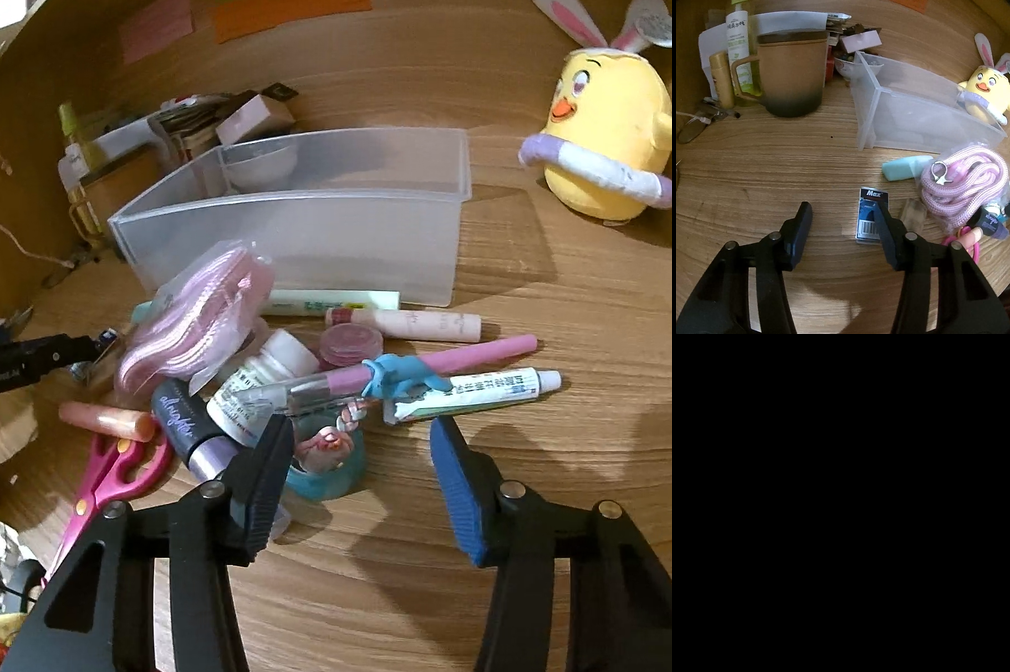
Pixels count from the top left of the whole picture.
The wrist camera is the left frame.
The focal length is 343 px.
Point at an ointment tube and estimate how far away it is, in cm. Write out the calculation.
Location: (477, 395)
Edges: (468, 374), (474, 412)
Size in pixels = sqrt((474 - 468)**2 + (412 - 374)**2) = 38 px
Real size ~ 1.7 cm
Distance from the camera = focal length * real size / size in pixels = 343 * 1.7 / 38 = 15.3 cm
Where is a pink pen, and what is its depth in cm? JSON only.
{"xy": [449, 356], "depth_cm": 15.8}
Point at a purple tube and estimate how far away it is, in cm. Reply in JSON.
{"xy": [191, 421], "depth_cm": 13.2}
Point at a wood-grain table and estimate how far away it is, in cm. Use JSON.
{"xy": [559, 471], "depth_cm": 12.2}
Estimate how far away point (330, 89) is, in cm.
33.8
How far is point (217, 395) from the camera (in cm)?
14.0
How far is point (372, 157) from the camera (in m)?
0.286
